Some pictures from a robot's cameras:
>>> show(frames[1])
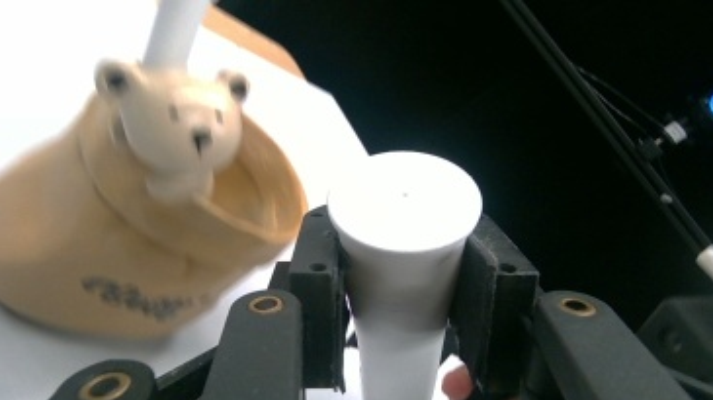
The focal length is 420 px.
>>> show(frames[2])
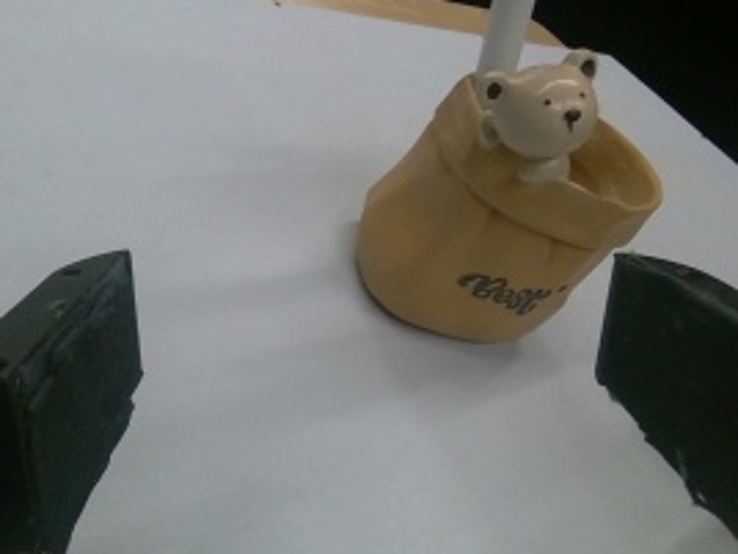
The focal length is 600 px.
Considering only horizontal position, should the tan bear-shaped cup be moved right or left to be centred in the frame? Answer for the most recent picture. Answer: left
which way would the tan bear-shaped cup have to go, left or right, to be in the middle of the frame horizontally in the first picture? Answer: right
